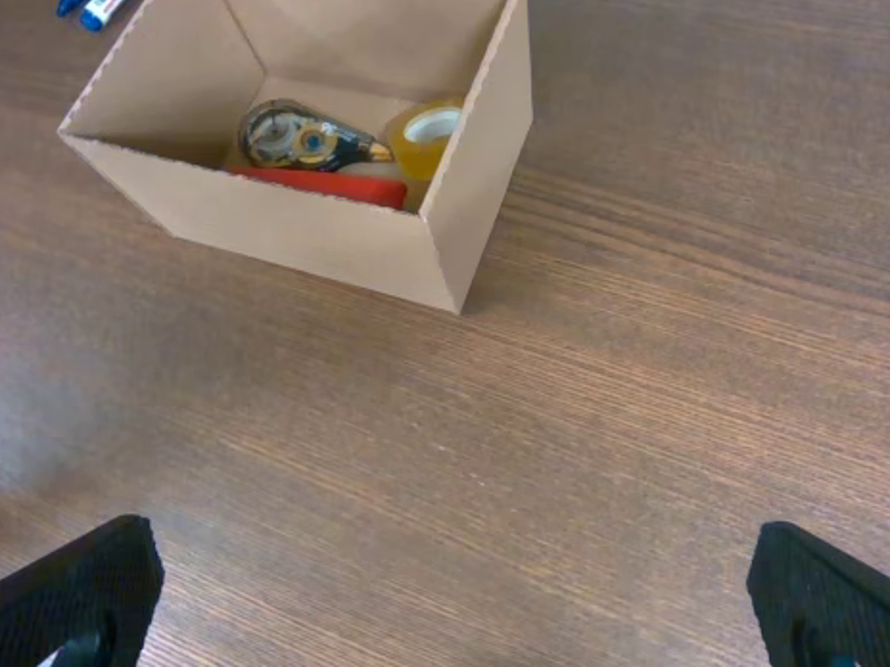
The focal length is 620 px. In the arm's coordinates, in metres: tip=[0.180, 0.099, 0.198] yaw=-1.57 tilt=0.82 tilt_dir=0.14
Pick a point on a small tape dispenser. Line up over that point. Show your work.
Small tape dispenser: pixel (294, 138)
Spot straight below the gripper: (520, 563)
Error right in the image ≈ -0.132 m
Error up in the image ≈ 0.242 m
Image right, in the arm's axes = (cos(yaw), sin(yaw)) = (cos(-1.57), sin(-1.57)) = (0.001, -1.000)
Image up, in the arm's axes = (-sin(yaw), cos(yaw)) = (1.000, 0.001)
Move = error right × image right + error up × image up = -0.132 × (0.001, -1.000) + 0.242 × (1.000, 0.001) = (0.242, 0.132) m
Target = tip + move = (0.180, 0.099) + (0.242, 0.132) = (0.422, 0.231) m
Distance to move = √(0.242² + 0.132²) = 0.276 m
Lined up before moving (within 0.02 m)? 0.276 ≥ 0.02, so no
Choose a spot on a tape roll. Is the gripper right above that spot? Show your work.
Tape roll: pixel (421, 129)
Spot straight below the gripper: (520, 563)
Error right in the image ≈ -0.051 m
Error up in the image ≈ 0.236 m
Image right, in the arm's axes = (cos(yaw), sin(yaw)) = (cos(-1.57), sin(-1.57)) = (0.001, -1.000)
Image up, in the arm's axes = (-sin(yaw), cos(yaw)) = (1.000, 0.001)
Move = error right × image right + error up × image up = -0.051 × (0.001, -1.000) + 0.236 × (1.000, 0.001) = (0.236, 0.051) m
Target = tip + move = (0.180, 0.099) + (0.236, 0.051) = (0.416, 0.150) m
Distance to move = √(0.236² + 0.051²) = 0.241 m
Lined up (within 0.02 m)? 0.241 ≥ 0.02, so no
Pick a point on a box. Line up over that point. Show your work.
Box: pixel (361, 45)
Spot straight below the gripper: (520, 563)
Error right in the image ≈ -0.083 m
Error up in the image ≈ 0.280 m
Image right, in the arm's axes = (cos(yaw), sin(yaw)) = (cos(-1.57), sin(-1.57)) = (0.001, -1.000)
Image up, in the arm's axes = (-sin(yaw), cos(yaw)) = (1.000, 0.001)
Move = error right × image right + error up × image up = -0.083 × (0.001, -1.000) + 0.280 × (1.000, 0.001) = (0.280, 0.083) m
Target = tip + move = (0.180, 0.099) + (0.280, 0.083) = (0.460, 0.182) m
Distance to move = √(0.280² + 0.083²) = 0.292 m
Lined up before moving (within 0.02 m)? 0.292 ≥ 0.02, so no
